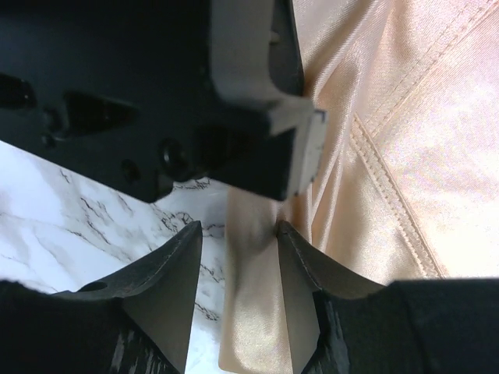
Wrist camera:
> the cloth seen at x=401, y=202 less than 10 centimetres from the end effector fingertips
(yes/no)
Yes
